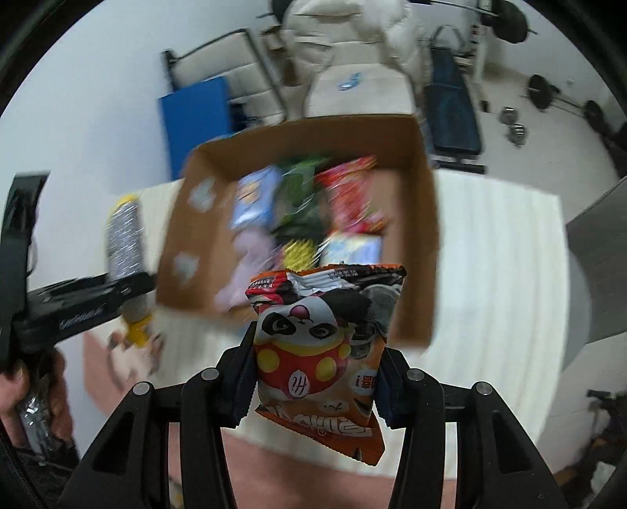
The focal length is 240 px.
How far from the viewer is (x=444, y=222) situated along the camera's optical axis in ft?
0.963

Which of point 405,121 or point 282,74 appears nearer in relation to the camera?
point 405,121

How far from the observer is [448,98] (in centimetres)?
88.8

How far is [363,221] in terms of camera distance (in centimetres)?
30.5

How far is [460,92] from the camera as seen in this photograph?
865mm

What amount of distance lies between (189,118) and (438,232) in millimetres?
923

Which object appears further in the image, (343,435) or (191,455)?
(343,435)

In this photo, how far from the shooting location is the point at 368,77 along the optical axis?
74.8 centimetres

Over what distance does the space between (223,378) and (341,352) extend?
4.4 cm

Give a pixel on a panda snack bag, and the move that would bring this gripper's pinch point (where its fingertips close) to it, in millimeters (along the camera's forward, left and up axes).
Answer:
(318, 345), offset (-42, -2, 7)

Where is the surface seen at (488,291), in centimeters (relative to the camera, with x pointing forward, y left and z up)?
(25.6, -23.3, -3.5)

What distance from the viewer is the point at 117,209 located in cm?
17.3

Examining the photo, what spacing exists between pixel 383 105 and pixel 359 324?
89.0 centimetres

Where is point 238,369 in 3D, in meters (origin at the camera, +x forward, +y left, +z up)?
(0.078, 0.026, -0.037)

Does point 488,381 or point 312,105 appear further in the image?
point 312,105

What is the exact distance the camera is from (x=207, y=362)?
1.147 feet

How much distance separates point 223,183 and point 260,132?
141 millimetres

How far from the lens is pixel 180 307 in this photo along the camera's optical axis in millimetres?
333
